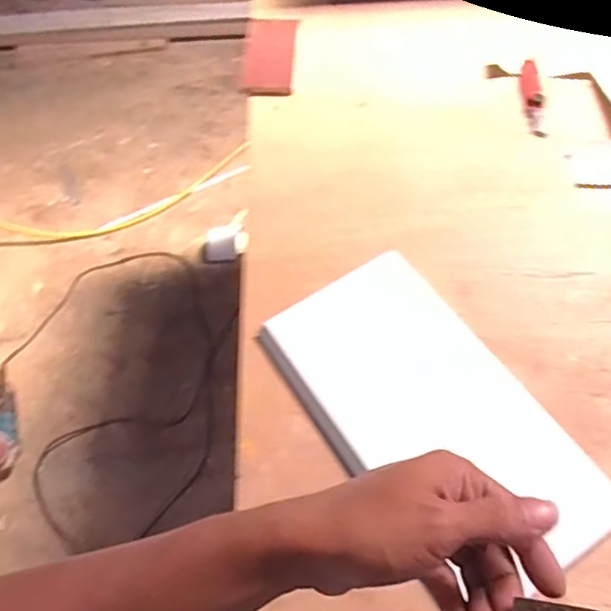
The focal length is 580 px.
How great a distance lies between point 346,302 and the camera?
714mm

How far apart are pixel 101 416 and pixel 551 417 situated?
49.31 inches

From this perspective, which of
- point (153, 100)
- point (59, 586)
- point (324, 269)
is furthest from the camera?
point (153, 100)

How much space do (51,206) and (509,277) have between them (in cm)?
165.0

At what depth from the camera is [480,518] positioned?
0.933ft

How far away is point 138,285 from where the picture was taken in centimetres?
174.8

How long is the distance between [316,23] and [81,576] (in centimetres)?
98.0

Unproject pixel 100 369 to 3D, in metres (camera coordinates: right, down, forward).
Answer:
(-0.578, 0.179, 1.638)

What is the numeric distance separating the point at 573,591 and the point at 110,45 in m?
2.492

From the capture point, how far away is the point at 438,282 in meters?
0.744

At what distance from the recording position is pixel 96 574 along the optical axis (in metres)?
0.299

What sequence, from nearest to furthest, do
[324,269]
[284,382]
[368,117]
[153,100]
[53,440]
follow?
[284,382] → [324,269] → [368,117] → [53,440] → [153,100]

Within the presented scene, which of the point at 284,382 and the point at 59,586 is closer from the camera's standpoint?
the point at 59,586

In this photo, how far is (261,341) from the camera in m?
0.696

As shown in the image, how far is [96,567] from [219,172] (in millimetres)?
1831

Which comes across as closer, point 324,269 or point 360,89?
point 324,269

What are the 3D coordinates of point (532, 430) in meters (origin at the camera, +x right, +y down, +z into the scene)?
(0.241, 0.133, 0.618)

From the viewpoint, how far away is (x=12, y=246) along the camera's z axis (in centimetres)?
179.5

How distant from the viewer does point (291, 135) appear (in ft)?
2.980

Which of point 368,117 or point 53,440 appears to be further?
point 53,440

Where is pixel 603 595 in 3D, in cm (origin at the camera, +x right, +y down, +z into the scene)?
(27.5, 26.7, 53.7)

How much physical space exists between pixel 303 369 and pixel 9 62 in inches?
91.49

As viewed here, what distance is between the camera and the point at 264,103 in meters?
0.947
